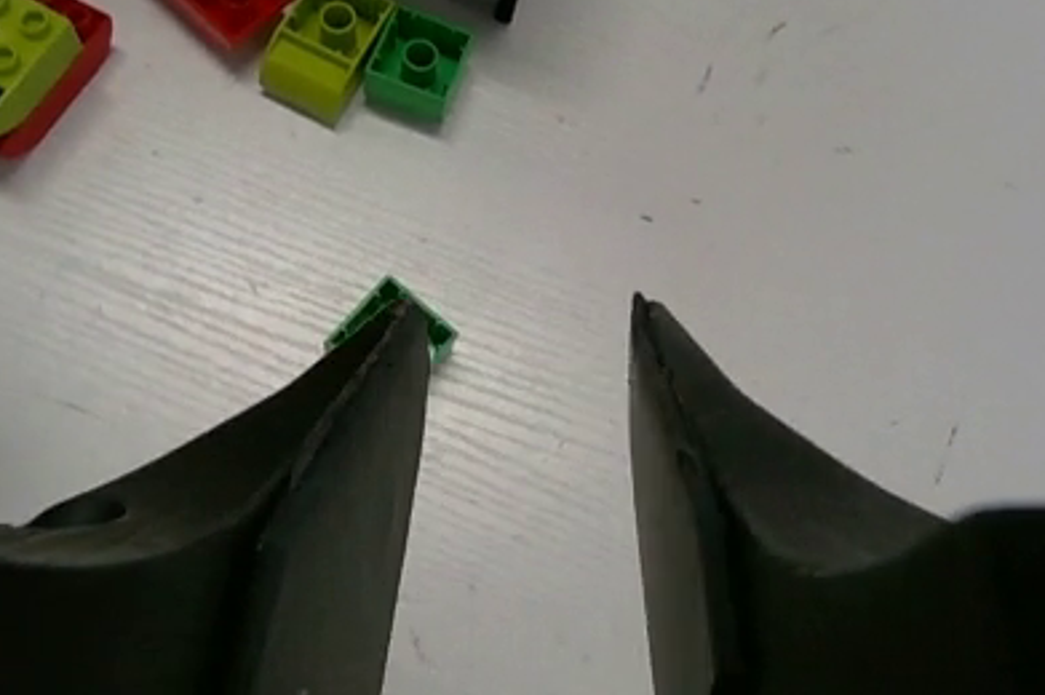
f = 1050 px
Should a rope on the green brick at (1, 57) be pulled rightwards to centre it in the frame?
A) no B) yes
B) yes

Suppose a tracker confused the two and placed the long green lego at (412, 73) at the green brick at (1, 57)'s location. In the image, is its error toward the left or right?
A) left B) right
A) left

